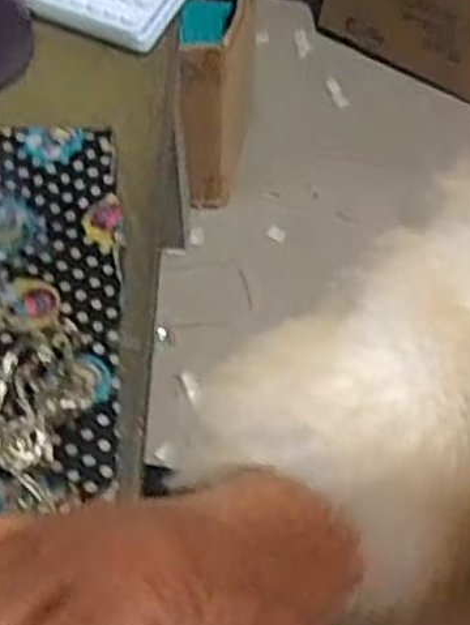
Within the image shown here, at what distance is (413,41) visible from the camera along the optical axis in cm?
138.5

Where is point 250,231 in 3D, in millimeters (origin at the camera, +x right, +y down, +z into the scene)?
(21, -121, 1297)

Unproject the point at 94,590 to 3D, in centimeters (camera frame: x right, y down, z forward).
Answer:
(-3.7, 7.4, 21.5)

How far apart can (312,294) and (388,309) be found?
975 mm

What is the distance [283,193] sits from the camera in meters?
1.328

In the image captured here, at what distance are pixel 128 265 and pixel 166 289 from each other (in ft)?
2.646

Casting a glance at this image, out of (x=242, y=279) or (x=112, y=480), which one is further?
(x=242, y=279)

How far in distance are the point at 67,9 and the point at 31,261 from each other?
0.172 meters

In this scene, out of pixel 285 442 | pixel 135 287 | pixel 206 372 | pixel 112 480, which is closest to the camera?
pixel 285 442

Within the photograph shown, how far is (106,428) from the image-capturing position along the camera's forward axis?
387 millimetres

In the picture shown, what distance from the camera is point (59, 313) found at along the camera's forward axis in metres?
0.416

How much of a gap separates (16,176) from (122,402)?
150mm

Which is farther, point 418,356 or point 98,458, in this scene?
point 98,458

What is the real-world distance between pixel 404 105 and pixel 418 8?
152mm

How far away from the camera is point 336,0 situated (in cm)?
146.6

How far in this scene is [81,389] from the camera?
0.385m

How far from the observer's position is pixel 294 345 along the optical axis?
1.013 ft

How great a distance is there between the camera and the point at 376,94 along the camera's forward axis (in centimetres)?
145.1

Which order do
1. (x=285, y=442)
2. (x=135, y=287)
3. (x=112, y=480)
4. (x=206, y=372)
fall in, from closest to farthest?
(x=285, y=442)
(x=112, y=480)
(x=135, y=287)
(x=206, y=372)

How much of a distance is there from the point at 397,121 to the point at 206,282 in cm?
45.3

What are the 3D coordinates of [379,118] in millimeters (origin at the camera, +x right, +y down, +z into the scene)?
(235, -316, 1433)

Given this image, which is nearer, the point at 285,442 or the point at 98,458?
the point at 285,442

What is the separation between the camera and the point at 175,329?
121.5 cm
